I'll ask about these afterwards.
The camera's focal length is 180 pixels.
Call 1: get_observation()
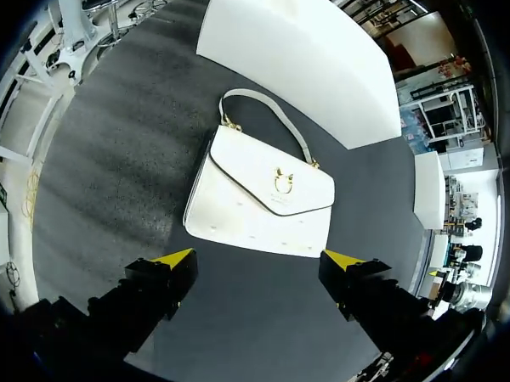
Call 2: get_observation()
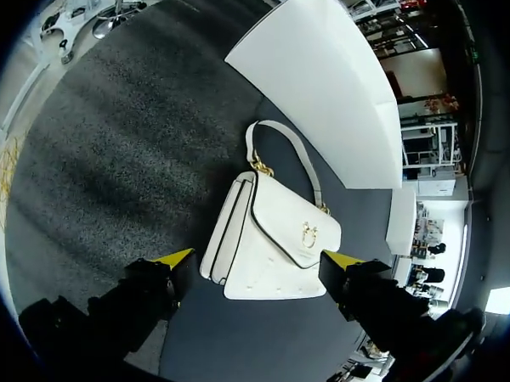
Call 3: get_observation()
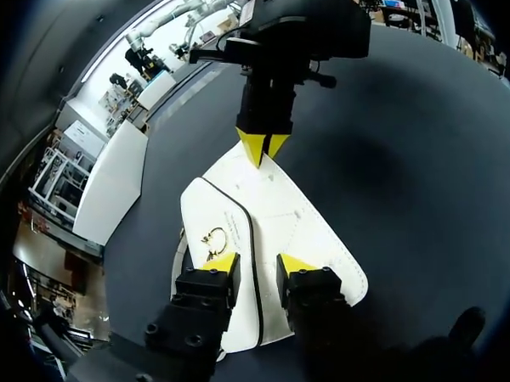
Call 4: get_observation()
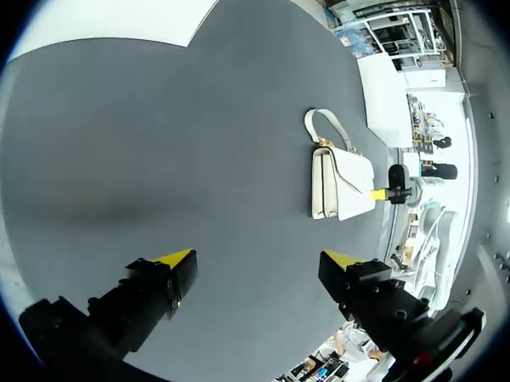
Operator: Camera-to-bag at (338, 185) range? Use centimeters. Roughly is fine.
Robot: 30 centimeters
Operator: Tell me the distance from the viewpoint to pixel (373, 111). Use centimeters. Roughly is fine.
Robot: 50 centimeters
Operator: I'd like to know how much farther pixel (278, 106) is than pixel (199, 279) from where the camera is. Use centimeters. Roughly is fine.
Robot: 5 centimeters
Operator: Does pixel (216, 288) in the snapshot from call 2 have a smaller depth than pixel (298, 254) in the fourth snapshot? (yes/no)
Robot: Yes
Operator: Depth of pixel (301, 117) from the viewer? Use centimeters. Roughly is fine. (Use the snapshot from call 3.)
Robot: 27 centimeters
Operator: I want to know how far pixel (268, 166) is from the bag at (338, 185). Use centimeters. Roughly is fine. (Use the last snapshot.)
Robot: 13 centimeters
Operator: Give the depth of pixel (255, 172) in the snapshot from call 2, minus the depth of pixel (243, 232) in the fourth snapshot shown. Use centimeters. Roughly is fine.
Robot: -7 centimeters
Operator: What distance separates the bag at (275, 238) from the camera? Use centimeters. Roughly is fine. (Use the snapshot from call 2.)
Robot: 18 centimeters
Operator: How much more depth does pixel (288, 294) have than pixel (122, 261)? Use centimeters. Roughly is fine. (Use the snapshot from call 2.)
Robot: 5 centimeters
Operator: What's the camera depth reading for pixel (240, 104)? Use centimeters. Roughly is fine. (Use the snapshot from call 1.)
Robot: 28 centimeters
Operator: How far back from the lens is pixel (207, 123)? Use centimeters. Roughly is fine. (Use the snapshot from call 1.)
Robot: 25 centimeters
